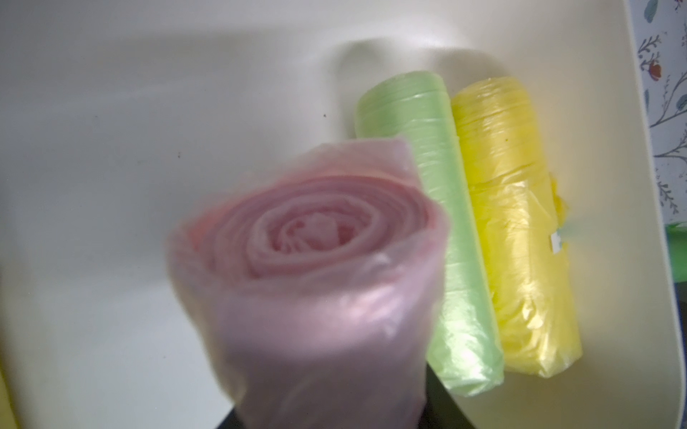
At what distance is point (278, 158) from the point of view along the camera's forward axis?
5.41 inches

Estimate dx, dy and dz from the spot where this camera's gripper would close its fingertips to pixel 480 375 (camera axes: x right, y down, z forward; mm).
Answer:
(63, 19, 16)

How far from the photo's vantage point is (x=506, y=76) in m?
0.137

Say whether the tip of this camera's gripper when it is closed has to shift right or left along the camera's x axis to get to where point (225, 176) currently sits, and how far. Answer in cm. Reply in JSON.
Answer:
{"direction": "left", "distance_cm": 6.4}

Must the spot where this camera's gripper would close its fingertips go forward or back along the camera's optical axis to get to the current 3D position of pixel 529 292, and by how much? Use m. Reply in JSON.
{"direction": "forward", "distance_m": 0.030}

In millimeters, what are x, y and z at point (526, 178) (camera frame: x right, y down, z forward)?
(94, -17, 123)

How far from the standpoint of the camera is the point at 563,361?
133mm

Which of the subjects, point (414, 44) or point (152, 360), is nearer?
point (152, 360)

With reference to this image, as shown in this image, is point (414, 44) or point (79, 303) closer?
point (79, 303)

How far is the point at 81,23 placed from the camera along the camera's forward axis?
0.113 meters

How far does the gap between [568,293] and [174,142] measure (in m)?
0.227

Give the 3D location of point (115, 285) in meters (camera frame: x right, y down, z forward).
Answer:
(-0.115, 0.034, 0.122)

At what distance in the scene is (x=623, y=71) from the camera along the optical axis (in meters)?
0.103

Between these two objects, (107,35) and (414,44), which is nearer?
(107,35)

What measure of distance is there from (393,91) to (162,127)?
0.385 ft

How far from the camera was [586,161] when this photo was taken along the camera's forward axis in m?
0.120

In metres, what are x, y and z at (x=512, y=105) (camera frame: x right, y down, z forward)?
(0.086, -0.052, 0.122)

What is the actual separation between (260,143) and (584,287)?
0.194 metres

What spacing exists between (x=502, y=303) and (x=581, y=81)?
0.353 feet

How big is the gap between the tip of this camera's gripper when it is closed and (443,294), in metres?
0.051

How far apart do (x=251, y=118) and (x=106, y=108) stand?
6.7cm

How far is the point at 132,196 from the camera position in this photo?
12.2 centimetres

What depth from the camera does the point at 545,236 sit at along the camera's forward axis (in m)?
0.126

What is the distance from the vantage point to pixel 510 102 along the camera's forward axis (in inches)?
4.80

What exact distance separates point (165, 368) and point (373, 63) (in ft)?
0.657
